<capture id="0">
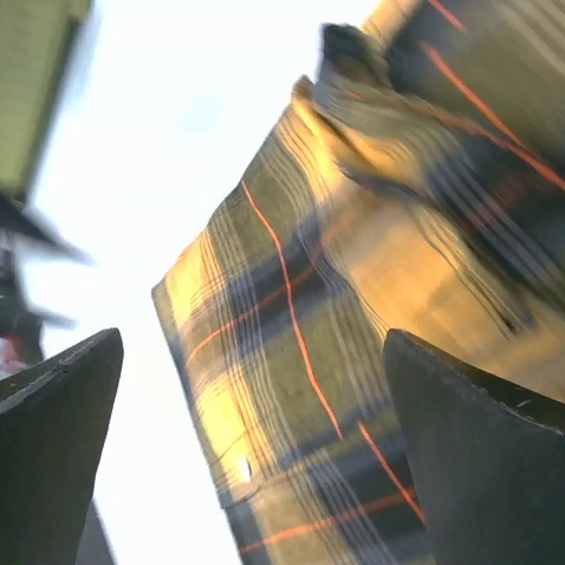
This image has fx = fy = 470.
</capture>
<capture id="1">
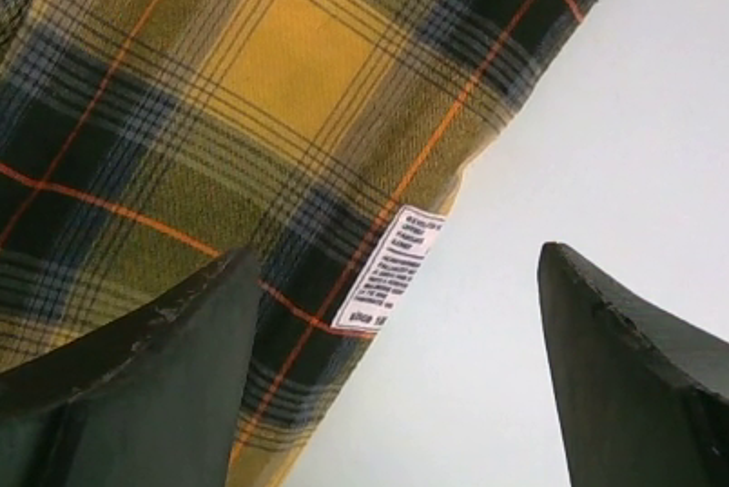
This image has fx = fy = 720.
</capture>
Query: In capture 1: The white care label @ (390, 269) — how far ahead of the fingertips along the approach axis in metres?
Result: 0.051 metres
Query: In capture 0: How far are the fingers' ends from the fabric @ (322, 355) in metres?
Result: 0.096 metres
